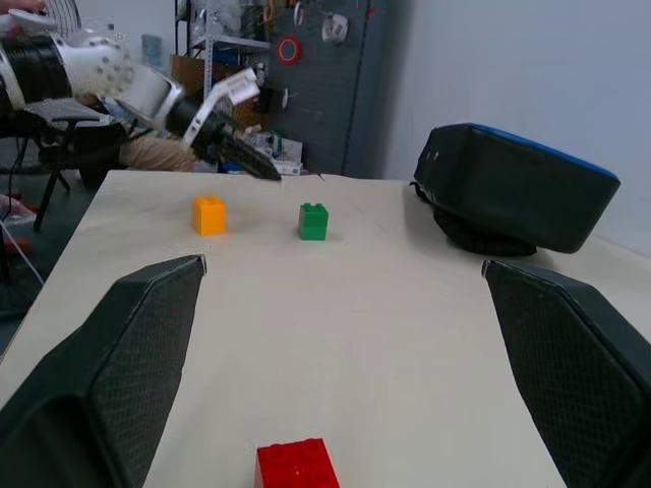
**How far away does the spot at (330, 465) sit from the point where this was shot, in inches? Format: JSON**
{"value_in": 6.7}

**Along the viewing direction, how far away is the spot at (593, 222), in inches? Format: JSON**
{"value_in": 19.2}

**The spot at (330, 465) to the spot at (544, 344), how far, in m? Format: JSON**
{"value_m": 0.129}

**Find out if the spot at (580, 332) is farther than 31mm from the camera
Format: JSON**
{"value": true}

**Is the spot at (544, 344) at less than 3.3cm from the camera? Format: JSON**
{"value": false}

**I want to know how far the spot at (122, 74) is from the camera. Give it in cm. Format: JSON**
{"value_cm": 40.6}

